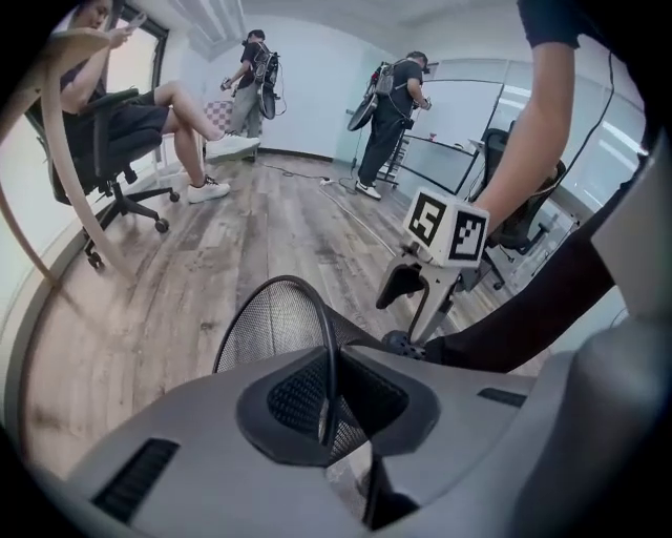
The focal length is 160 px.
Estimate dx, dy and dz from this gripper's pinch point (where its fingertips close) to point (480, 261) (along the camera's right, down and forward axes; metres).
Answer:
(0.170, -0.064, 0.040)

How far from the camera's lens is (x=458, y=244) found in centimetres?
13.6

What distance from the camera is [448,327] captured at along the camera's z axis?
562 millimetres

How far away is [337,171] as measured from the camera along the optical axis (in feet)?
7.121

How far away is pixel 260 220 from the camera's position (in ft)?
2.542

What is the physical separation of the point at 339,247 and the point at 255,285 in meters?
0.426

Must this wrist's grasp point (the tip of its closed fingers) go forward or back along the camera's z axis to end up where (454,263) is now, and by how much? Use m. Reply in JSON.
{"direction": "forward", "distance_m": 0.032}

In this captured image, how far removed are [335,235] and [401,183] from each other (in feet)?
6.847

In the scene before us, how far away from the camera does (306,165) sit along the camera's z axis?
6.716 feet

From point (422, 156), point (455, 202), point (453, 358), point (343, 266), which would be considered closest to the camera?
point (455, 202)

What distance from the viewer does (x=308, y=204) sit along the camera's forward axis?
1.047m

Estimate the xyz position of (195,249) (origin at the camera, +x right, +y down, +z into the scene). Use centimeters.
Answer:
(-55.6, -8.1, 52.4)

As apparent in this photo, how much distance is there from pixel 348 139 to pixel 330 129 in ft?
1.234

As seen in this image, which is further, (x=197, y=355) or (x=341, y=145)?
(x=341, y=145)

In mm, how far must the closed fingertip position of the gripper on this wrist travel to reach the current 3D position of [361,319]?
417

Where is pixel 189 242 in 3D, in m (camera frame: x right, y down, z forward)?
(-0.617, -0.118, 0.540)

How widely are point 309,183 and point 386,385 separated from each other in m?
1.656

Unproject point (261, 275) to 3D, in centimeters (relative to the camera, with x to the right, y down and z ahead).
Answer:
(-24.8, 2.2, 52.8)

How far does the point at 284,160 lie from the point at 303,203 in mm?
1700

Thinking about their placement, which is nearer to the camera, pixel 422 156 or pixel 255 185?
pixel 255 185

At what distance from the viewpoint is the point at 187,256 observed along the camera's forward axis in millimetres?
487

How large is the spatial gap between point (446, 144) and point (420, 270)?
215.6 cm

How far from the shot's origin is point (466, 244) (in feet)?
0.451

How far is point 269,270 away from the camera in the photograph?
55.3 cm

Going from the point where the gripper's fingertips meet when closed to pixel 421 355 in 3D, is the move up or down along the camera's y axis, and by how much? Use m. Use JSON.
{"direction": "down", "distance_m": 0.177}

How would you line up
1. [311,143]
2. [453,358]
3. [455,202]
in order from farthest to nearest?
[311,143] > [453,358] > [455,202]

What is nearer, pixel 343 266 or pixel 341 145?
pixel 343 266
